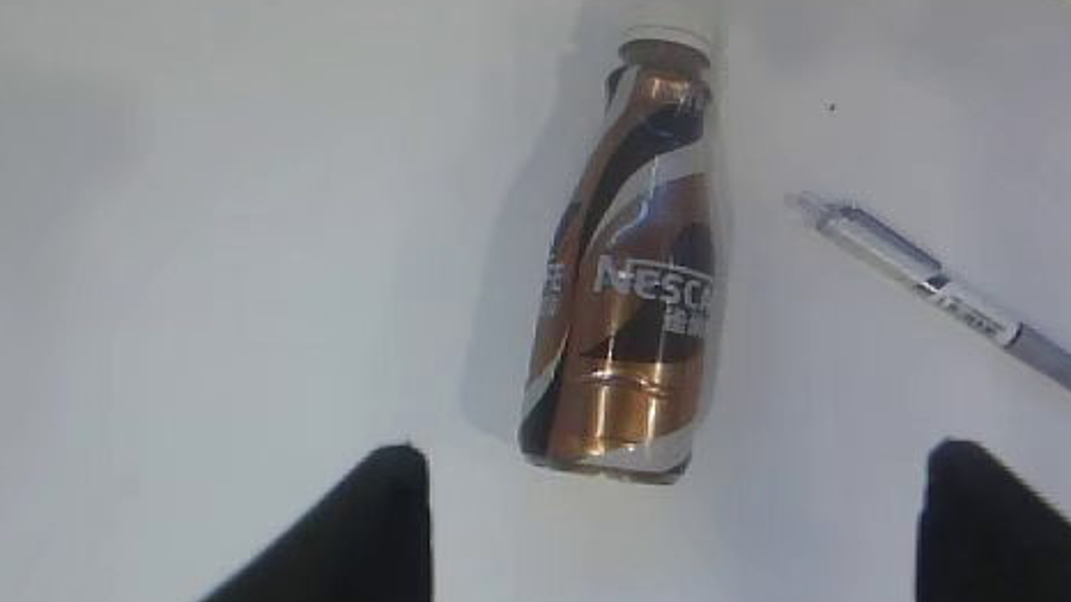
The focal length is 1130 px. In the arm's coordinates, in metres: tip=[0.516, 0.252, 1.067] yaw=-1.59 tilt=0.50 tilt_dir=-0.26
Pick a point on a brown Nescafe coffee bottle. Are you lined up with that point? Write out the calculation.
Brown Nescafe coffee bottle: pixel (628, 272)
Where the gripper would land: (569, 414)
Gap right in the picture ≈ 0.018 m
Gap up in the picture ≈ 0.044 m
Picture right, in the arm's axes = (cos(yaw), sin(yaw)) = (cos(-1.59), sin(-1.59)) = (-0.019, -1.000)
Picture up, in the arm's axes = (-sin(yaw), cos(yaw)) = (1.000, -0.019)
Move = gap right * picture right + gap up * picture up = 0.018 * (-0.019, -1.000) + 0.044 * (1.000, -0.019) = (0.044, -0.019) m
Goal = tip + move = (0.516, 0.252) + (0.044, -0.019) = (0.560, 0.233) m
Distance to move = sqrt(0.044^2 + (-0.019)^2) = 0.048 m
Lined up (within 0.02 m)? 0.048 >= 0.02, so no
